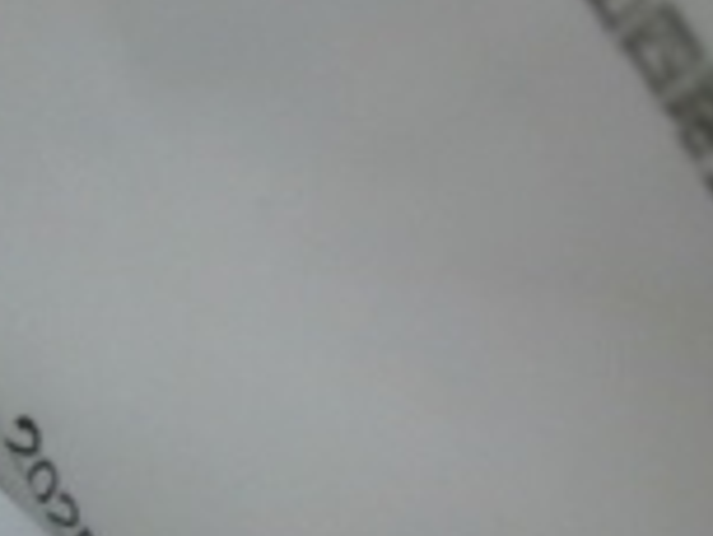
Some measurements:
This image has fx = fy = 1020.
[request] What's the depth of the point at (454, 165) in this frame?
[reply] 5.6 cm
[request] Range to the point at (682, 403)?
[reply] 5.0 cm
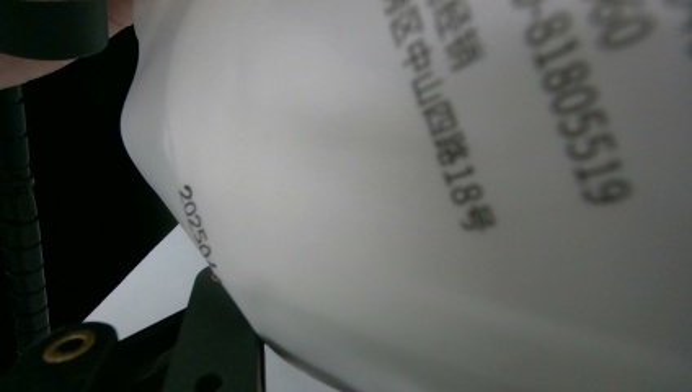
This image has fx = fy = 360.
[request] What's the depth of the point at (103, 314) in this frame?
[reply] 34.6 cm
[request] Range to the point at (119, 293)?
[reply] 35.6 cm
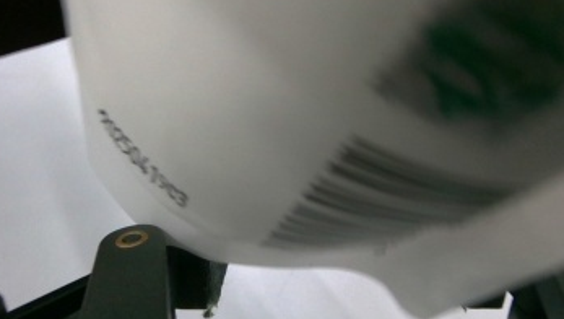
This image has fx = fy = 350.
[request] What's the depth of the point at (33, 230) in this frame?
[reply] 18.2 cm
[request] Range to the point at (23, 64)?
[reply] 29.6 cm
